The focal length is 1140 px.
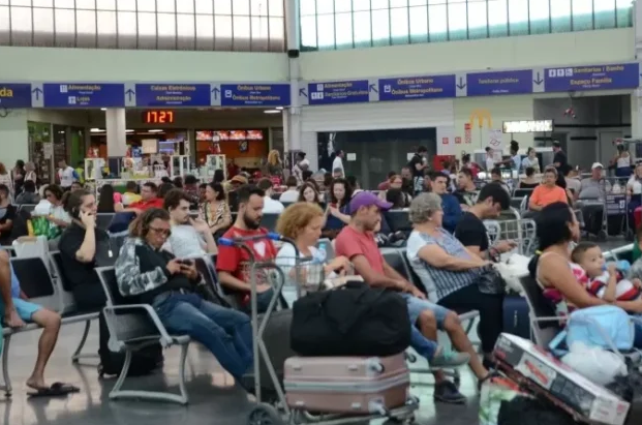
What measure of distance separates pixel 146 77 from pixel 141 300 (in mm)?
27286

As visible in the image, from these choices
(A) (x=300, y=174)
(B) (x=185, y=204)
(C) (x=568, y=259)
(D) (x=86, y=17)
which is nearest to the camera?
(C) (x=568, y=259)

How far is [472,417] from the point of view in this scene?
270 inches

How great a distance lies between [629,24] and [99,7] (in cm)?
1535

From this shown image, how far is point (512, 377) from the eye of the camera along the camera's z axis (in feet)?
19.7

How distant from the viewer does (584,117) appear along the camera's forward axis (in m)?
35.3

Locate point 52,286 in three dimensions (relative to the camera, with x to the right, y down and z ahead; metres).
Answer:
(-2.17, 0.60, 9.31)

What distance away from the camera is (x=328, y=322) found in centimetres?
629

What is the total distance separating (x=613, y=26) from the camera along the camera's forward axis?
31624mm

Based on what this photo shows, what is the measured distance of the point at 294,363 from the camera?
21.0 feet

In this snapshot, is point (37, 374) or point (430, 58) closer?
point (37, 374)

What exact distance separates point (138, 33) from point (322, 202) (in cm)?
1931

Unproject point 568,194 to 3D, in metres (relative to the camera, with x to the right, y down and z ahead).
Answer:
(3.63, -0.26, 16.76)

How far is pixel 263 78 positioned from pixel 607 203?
18.1 metres

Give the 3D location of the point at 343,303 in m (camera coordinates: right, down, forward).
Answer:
(0.12, 0.50, 6.26)

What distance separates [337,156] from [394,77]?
3352 millimetres

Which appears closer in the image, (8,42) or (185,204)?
(185,204)

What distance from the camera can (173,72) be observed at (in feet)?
113

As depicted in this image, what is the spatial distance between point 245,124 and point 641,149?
18379mm

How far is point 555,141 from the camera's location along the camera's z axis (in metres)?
32.9

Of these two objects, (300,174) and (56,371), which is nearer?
(56,371)

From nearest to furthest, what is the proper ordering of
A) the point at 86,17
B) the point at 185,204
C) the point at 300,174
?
the point at 185,204, the point at 300,174, the point at 86,17

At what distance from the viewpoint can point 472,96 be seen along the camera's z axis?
33.1 meters
